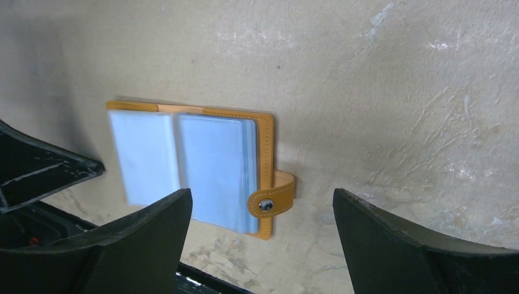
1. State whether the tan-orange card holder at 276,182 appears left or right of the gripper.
right
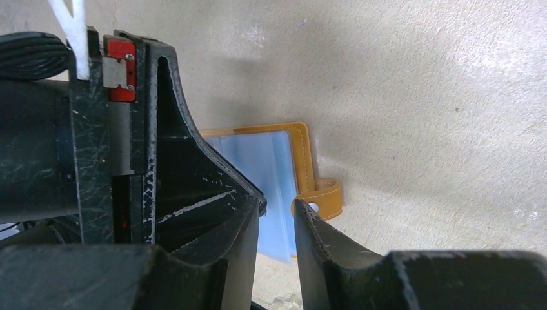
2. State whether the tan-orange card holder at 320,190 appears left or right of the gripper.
right
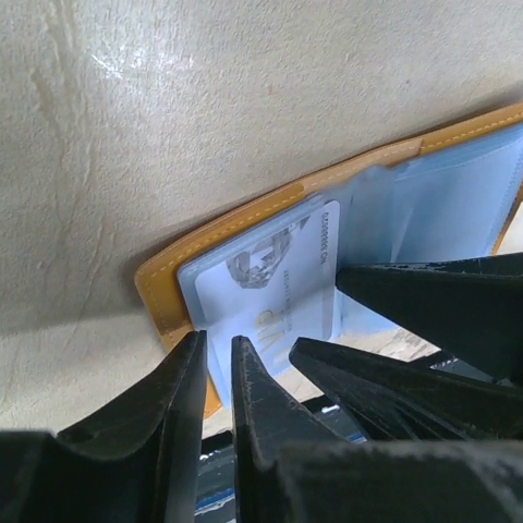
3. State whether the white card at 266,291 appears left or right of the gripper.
right
